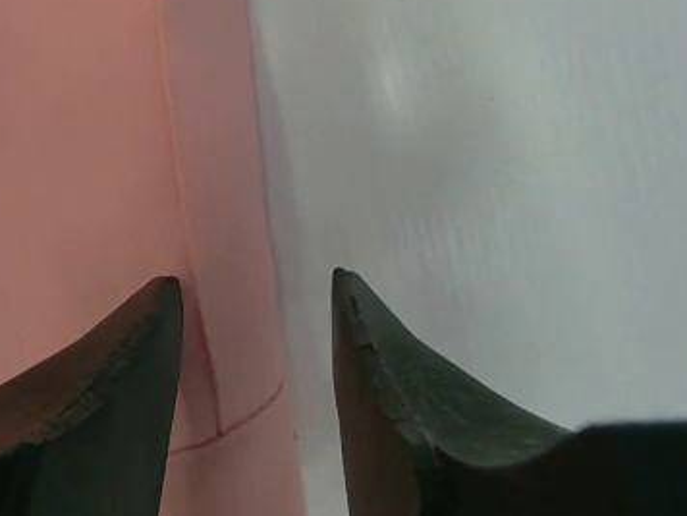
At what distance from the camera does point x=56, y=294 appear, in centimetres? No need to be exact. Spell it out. Eighteen centimetres.
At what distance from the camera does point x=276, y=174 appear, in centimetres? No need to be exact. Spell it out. Nineteen centimetres.
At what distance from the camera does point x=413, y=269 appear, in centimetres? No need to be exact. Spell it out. Twenty centimetres.
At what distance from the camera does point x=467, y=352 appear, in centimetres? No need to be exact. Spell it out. Twenty-one centimetres.
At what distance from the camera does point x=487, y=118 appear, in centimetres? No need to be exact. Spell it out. Nineteen centimetres.
